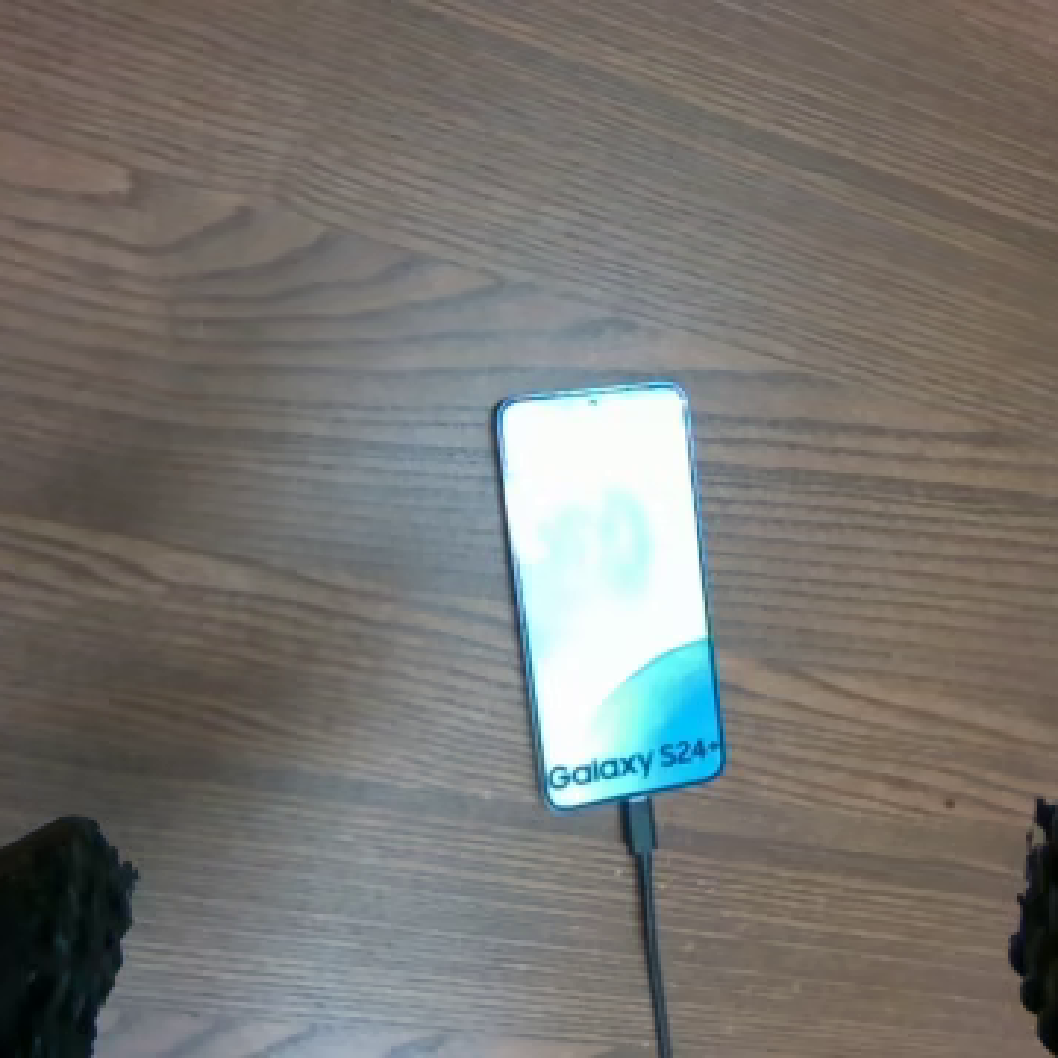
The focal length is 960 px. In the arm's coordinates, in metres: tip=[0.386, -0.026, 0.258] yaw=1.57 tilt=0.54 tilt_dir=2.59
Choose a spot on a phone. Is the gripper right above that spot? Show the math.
Phone: pixel (595, 442)
Going straight down, the gripper lands at: (363, 618)
Error right in the image ≈ 0.084 m
Error up in the image ≈ 0.066 m
Image right, in the arm's axes = (cos(yaw), sin(yaw)) = (cos(1.57), sin(1.57)) = (0.001, 1.000)
Image up, in the arm's axes = (-sin(yaw), cos(yaw)) = (-1.000, 0.001)
Move = error right × image right + error up × image up = 0.084 × (0.001, 1.000) + 0.066 × (-1.000, 0.001) = (-0.066, 0.084) m
Target = tip + move = (0.386, -0.026) + (-0.066, 0.084) = (0.320, 0.058) m
Length of the move = √((-0.066)² + 0.084²) = 0.107 m
Lined up (within 0.02 m)? 0.107 ≥ 0.02, so no
